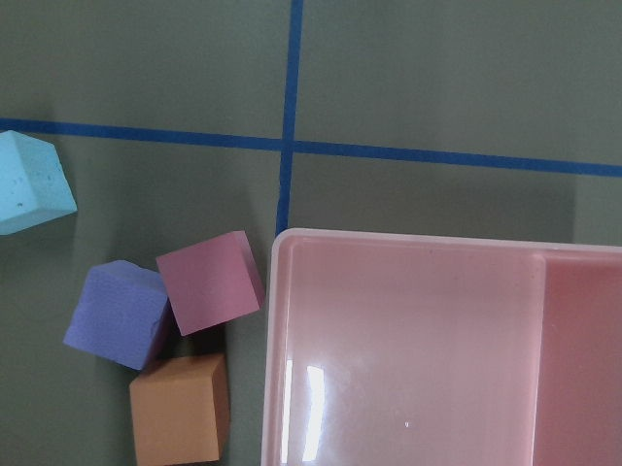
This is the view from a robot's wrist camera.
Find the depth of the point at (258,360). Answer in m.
about 0.381 m

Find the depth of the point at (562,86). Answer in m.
about 0.386 m

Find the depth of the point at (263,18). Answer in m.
about 0.374 m

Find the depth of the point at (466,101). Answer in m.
about 0.383 m

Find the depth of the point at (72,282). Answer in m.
about 0.374 m

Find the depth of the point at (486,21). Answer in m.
about 0.382 m

